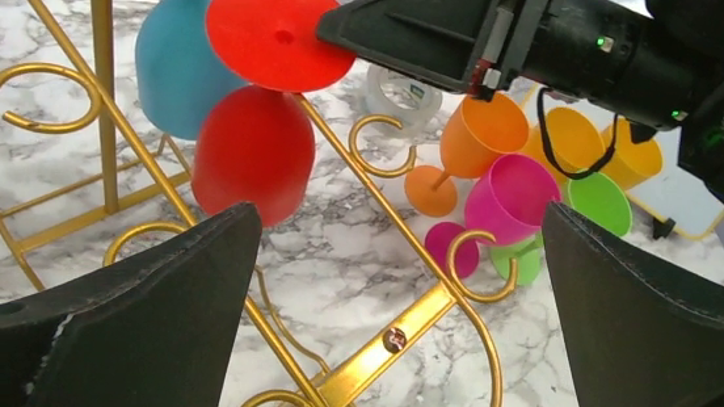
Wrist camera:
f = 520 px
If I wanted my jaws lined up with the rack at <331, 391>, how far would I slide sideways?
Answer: 1.1 in to the left, approximately.
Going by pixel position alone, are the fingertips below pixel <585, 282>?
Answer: No.
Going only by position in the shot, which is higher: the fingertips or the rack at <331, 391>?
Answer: In the shot, the fingertips appear higher than the rack at <331, 391>.
